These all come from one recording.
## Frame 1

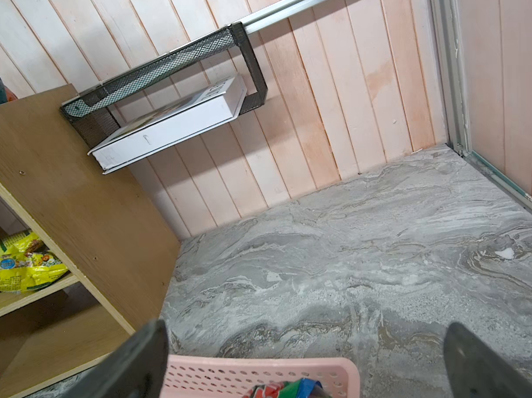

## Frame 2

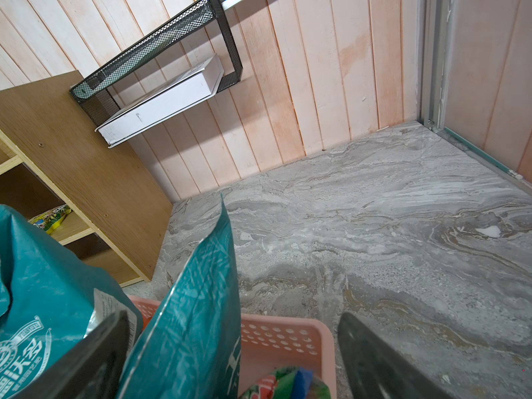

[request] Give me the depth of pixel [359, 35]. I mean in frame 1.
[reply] ~55.8 centimetres
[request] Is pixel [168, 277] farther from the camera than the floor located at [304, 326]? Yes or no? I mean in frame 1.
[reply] yes
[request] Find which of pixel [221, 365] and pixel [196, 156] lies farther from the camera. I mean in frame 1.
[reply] pixel [196, 156]
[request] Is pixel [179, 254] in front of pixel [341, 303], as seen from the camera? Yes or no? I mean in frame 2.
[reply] no
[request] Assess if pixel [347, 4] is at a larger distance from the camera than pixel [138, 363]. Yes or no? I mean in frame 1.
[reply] yes
